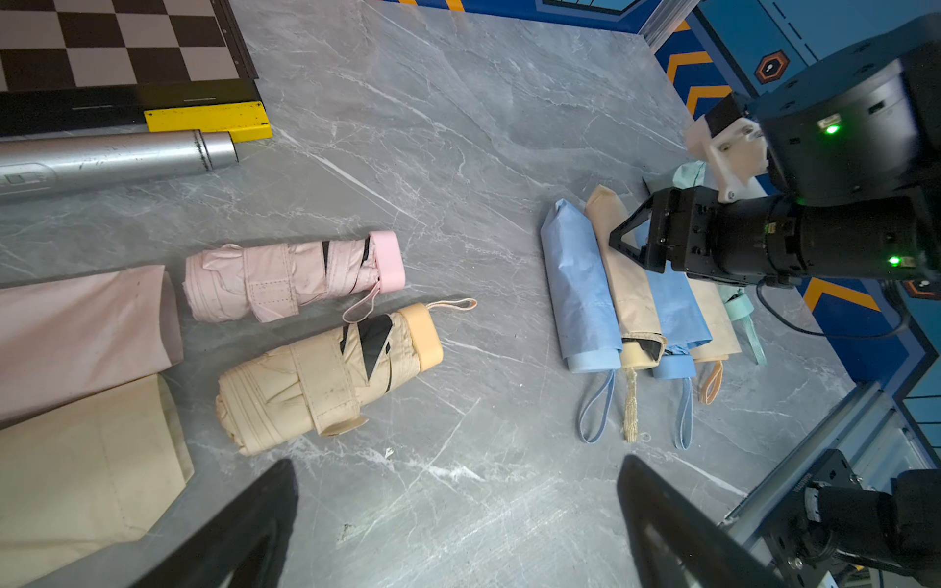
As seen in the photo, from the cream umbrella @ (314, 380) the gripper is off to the right.
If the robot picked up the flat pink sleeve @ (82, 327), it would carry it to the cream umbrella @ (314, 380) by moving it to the right in the frame.
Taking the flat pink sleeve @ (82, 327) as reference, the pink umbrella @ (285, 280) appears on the right side in the photo.
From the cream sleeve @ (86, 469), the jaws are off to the right as seen in the photo.
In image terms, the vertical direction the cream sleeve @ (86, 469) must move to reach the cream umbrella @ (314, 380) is up.
